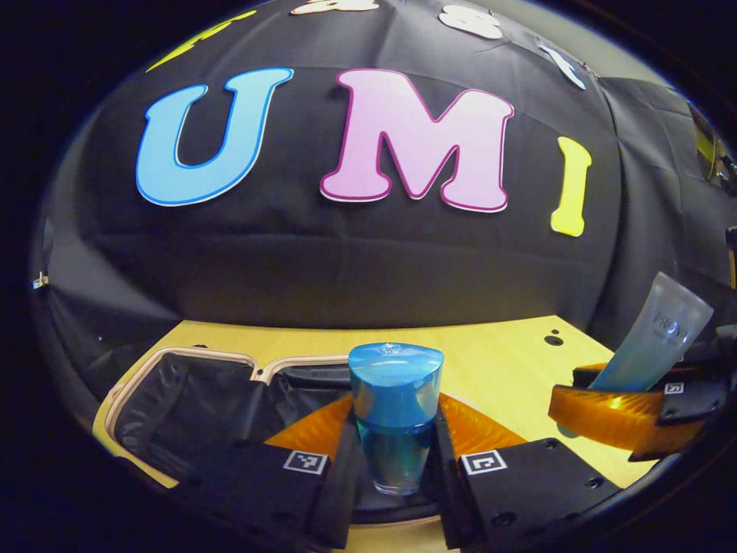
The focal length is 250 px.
### Distance of the surface at (449, 172) from the lens?
about 385mm

### Range to the surface at (342, 288)?
about 495mm

### What depth would a depth sensor at the camera report for the surface at (532, 412)?
about 276mm

